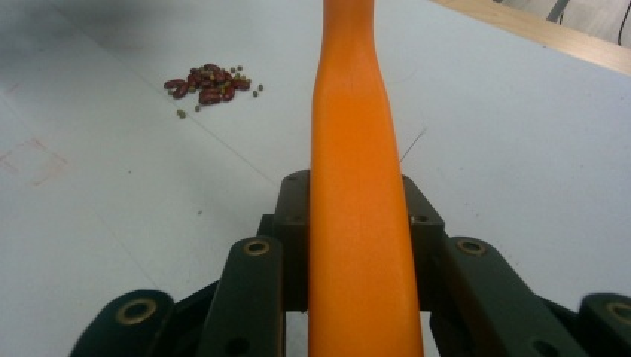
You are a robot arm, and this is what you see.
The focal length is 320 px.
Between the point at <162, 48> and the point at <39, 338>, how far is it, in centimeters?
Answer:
about 25.1 cm
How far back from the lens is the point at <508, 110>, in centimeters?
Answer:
about 26.5 cm
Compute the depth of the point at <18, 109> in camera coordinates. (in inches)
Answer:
about 10.1 in
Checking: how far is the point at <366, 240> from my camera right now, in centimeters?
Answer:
about 7.3 cm
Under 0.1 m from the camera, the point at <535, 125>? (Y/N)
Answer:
N
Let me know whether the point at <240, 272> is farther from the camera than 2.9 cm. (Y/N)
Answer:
Y
